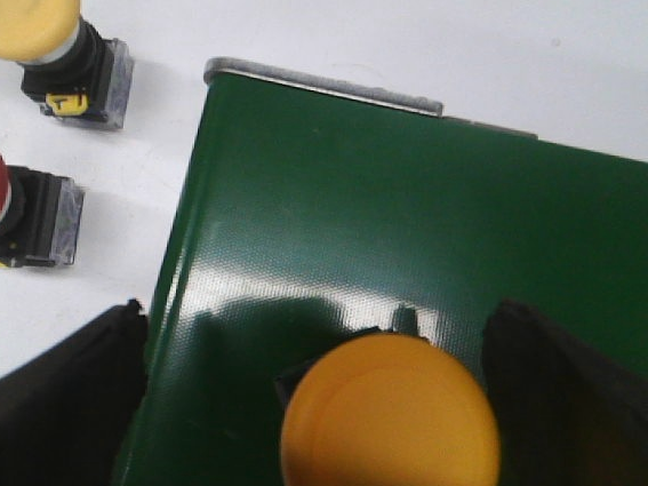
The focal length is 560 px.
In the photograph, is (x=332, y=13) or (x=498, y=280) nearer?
(x=498, y=280)

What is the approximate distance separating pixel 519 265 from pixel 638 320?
0.131 feet

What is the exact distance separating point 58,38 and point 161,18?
87 mm

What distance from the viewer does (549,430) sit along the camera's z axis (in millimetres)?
94

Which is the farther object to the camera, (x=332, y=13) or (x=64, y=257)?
(x=332, y=13)

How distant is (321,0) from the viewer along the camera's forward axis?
263mm

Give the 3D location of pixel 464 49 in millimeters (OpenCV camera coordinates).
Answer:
(67, -92, 263)

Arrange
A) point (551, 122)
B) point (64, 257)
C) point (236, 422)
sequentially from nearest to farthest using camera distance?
point (236, 422), point (64, 257), point (551, 122)

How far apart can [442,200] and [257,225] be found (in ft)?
0.20

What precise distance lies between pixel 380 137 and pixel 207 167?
0.06 meters

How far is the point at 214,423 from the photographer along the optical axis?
0.17 meters

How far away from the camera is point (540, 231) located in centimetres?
18.1

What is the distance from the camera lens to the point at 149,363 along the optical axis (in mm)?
169

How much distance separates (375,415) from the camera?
3.84 inches

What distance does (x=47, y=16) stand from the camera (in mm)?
177

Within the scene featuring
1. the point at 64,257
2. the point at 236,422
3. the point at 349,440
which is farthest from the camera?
the point at 64,257

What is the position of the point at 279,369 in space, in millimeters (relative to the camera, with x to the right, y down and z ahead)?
(-13, 38, 171)

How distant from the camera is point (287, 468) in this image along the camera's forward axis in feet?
0.32

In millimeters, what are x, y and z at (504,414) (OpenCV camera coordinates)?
(35, 33, 111)

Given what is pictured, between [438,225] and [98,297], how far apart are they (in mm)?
147

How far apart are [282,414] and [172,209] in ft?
0.38

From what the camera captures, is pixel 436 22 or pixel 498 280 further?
pixel 436 22

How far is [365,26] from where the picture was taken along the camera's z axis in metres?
0.26
